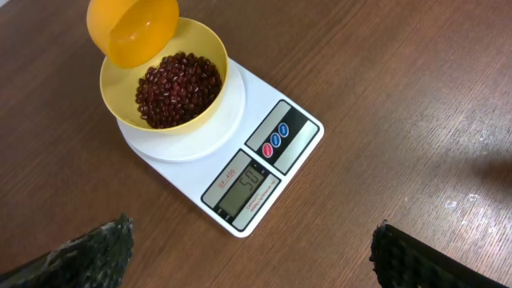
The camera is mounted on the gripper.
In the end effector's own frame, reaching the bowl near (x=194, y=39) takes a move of 0.063 m left, 0.052 m up and 0.216 m forward.
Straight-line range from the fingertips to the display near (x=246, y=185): 0.177 m.
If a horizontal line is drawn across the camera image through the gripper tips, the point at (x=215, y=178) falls above it.
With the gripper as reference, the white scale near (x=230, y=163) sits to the left.
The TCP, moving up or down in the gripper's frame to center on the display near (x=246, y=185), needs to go 0.085 m down.
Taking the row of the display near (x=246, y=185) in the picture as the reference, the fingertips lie below it.
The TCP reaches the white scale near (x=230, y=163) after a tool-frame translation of 0.028 m left, 0.067 m down and 0.167 m forward.
